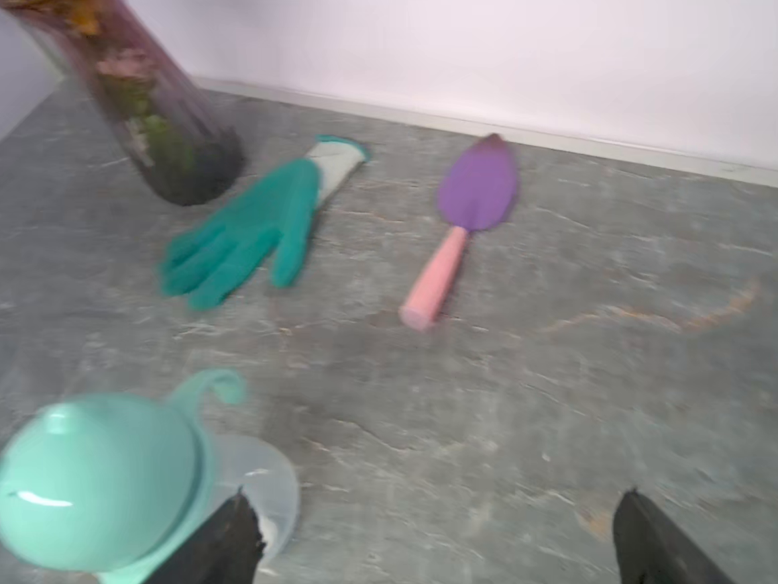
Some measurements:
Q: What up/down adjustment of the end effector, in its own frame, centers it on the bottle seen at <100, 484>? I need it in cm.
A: 6.3 centimeters down.
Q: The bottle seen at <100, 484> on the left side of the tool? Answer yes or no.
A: Yes.
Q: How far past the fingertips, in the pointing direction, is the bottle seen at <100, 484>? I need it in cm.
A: 6.0 centimeters.
